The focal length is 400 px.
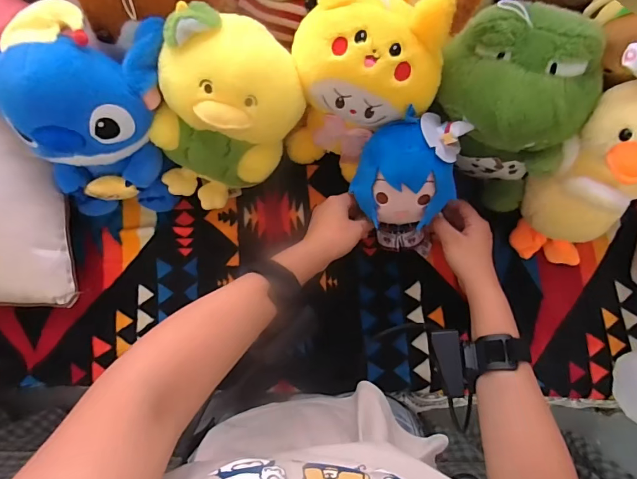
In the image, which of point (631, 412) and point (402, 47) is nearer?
point (402, 47)

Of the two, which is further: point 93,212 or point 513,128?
point 93,212

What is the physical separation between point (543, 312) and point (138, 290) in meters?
0.521

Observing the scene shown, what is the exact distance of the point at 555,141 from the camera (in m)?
0.392

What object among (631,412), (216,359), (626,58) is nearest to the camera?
(216,359)

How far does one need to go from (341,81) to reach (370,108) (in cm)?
4.0

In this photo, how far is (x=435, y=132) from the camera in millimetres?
416

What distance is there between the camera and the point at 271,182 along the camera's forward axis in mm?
548

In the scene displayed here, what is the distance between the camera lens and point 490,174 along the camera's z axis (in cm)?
48.8

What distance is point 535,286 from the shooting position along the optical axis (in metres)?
0.517

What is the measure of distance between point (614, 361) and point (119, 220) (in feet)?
2.132

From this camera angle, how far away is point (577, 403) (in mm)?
525

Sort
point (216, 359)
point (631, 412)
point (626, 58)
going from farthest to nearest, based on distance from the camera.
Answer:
point (631, 412)
point (626, 58)
point (216, 359)

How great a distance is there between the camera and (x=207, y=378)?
0.296m

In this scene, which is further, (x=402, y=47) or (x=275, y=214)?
(x=275, y=214)

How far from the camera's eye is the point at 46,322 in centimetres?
50.2

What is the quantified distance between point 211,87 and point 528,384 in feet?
1.363

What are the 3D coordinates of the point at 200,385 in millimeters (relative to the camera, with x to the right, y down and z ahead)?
(-85, 105, 287)

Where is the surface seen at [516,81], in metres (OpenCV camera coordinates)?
(0.178, -0.142, 0.369)

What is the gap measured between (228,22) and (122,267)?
0.323 m

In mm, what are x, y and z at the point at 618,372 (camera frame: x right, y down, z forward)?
(358, 159, 473)

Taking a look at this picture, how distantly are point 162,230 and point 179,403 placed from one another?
0.315 m

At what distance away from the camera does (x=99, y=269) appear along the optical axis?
0.522 m
